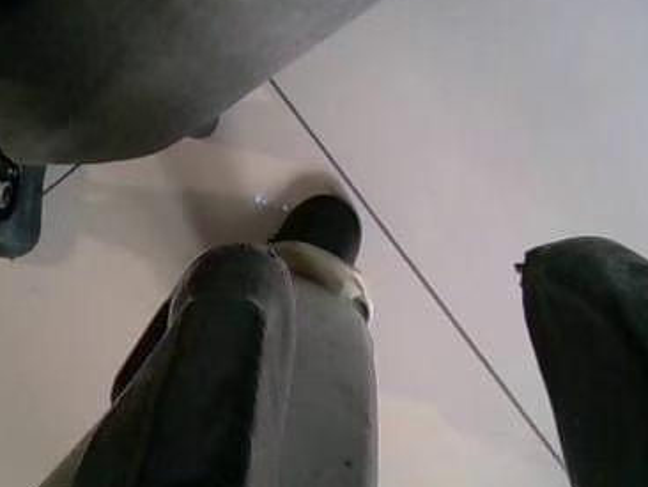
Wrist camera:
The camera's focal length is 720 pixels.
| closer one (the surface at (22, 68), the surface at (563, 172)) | surface at (22, 68) |
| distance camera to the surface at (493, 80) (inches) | 22.9 |
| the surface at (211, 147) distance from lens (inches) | 25.4 |
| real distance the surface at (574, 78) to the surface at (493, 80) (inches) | 2.6 |
